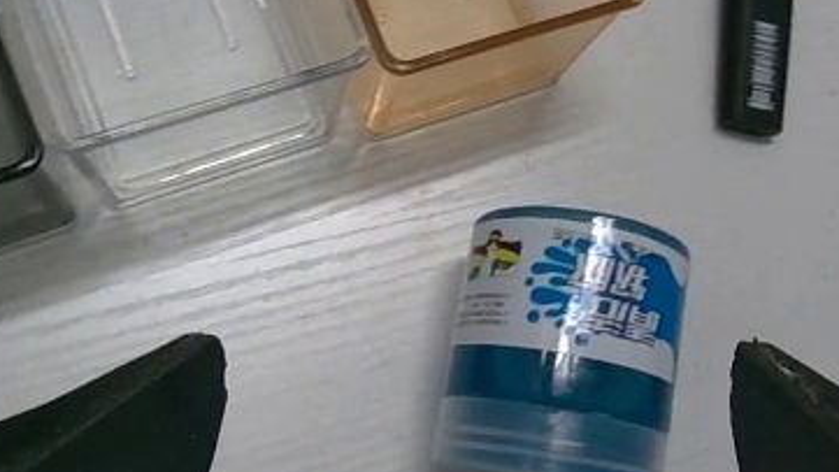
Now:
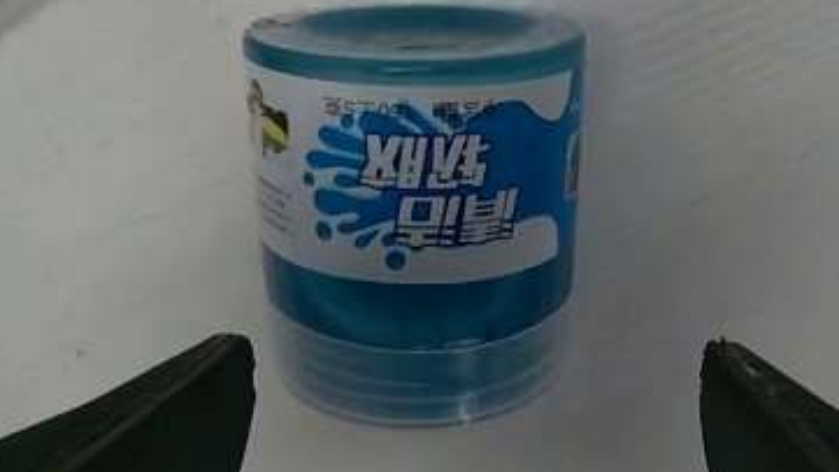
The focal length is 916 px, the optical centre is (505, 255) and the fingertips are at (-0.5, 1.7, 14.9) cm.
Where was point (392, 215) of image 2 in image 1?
[585, 306]
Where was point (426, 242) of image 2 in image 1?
[603, 329]
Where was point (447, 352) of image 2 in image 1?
[602, 419]
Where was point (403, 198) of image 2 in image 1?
[594, 296]
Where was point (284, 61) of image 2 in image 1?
[525, 212]
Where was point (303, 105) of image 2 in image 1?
[536, 235]
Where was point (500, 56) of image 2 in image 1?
[657, 230]
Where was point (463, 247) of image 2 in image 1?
[625, 340]
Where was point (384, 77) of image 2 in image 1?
[593, 221]
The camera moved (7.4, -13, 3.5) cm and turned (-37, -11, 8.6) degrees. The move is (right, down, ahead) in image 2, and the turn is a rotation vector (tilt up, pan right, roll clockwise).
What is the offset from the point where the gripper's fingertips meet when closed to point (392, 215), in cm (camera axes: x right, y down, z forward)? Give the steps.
Match in image 1: (585, 306)
Lens distortion: small
Corrected for the turn = (585, 306) rotated by (37, 11, -8.6) degrees = (766, -405)
Disparity in y = -405 − 215 = -620 px
Pixels from centre = -405 − 255 = -660 px
Depth = (focal length × move down − pixels from centre × move ahead) / disparity = (916 × (-13) − (-660) × 3.5) / (-620) = (-11908 − (-2310)) / (-620) = -9598 / (-620) = 15.5 cm
Right of the camera = (x − centre x) × depth / focal length = (392 − 505) × 15.5 / 916 = -1.9 cm
Down from the camera = (y − centre y) × depth / focal length = (215 − 255) × 15.5 / 916 = -0.7 cm
Offset = (right, down, depth) − fingertips = (-1.9, -0.7, 15.5) − (-0.5, 1.7, 14.9) = (-1.4, -2.4, 0.6) cm
Between the fingers? no
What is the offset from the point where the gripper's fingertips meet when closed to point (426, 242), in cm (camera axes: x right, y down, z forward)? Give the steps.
Match in image 1: (603, 329)
Lens distortion: small
Corrected for the turn = (603, 329) rotated by (37, 11, -8.6) degrees = (790, -376)
Disparity in y = -376 − 242 = -618 px
Pixels from centre = -376 − 255 = -631 px
Depth = (focal length × move down − pixels from centre × move ahead) / disparity = (916 × (-13) − (-631) × 3.5) / (-618) = (-11908 − (-2208.5)) / (-618) = -9699.5 / (-618) = 15.7 cm
Right of the camera = (x − centre x) × depth / focal length = (426 − 505) × 15.7 / 916 = -1.4 cm
Down from the camera = (y − centre y) × depth / focal length = (242 − 255) × 15.7 / 916 = -0.2 cm
Offset = (right, down, depth) − fingertips = (-1.4, -0.2, 15.7) − (-0.5, 1.7, 14.9) = (-0.9, -1.9, 0.8) cm
Between the fingers? no
